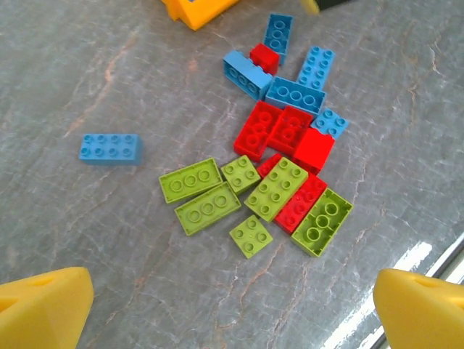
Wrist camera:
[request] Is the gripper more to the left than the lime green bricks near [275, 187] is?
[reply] Yes.
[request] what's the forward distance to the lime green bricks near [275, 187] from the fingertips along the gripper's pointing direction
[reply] 18.2 cm.
